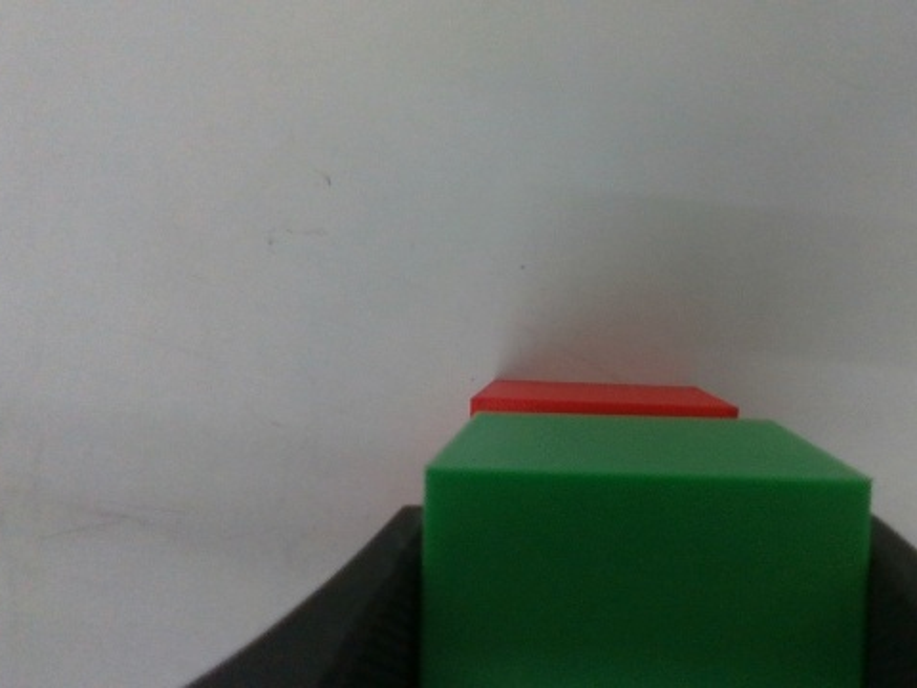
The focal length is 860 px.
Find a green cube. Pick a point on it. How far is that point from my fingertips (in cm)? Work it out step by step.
Where the fingertips would meet: at (623, 581), depth ≈ 11.9 cm
Green cube: at (644, 560), depth ≈ 9.7 cm
Ahead = object depth - fingertip depth = 9.7 - 11.9 = -2.2 cm
Right of the fingertips ≈ 0.1 cm
Down from the fingertips ≈ -0.8 cm
Straight-line distance = √(ahead² + right² + down²) = √((-2.2)² + 0.1² + (-0.8)²) = 2.3 cm
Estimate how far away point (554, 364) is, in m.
0.201
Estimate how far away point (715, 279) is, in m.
0.204
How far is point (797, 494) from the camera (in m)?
0.099
